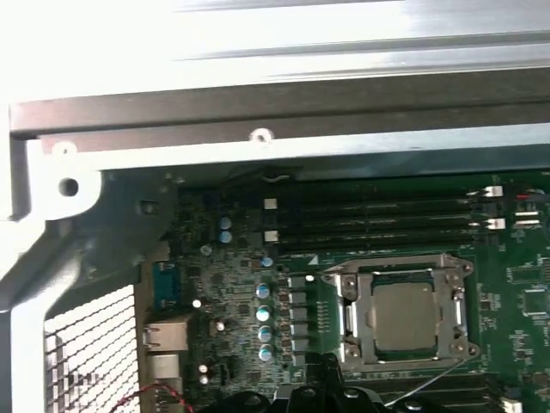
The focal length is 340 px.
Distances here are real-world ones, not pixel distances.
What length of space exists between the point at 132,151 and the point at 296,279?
6.29 inches

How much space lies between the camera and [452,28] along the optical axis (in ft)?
0.842

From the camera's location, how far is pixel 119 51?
25.9 centimetres

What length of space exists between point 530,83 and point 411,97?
0.096 feet

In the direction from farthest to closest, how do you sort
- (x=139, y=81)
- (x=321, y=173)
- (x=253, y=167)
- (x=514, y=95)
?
(x=139, y=81) > (x=321, y=173) > (x=253, y=167) > (x=514, y=95)

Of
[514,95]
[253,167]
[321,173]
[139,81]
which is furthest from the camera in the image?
[139,81]

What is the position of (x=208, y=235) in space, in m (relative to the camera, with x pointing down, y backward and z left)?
(0.017, -0.233, 0.046)

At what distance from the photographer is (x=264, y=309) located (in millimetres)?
225

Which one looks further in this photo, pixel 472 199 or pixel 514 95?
pixel 472 199

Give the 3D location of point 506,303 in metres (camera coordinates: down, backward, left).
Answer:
(0.063, -0.229, -0.156)

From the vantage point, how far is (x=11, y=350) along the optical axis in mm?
100

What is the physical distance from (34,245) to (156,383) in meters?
0.160

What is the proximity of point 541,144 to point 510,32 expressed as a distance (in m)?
0.235

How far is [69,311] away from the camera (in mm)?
136

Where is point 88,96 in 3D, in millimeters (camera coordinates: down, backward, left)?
(-28, -84, 46)

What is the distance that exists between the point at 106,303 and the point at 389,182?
0.607ft

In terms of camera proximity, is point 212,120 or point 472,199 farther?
point 472,199

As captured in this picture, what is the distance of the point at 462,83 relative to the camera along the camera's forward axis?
8.2 centimetres

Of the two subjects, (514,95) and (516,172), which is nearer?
(514,95)

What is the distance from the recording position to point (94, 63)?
260mm

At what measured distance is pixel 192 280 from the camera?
0.233 metres

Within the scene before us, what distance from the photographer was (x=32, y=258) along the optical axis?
0.092m

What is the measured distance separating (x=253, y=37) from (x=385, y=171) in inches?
5.64
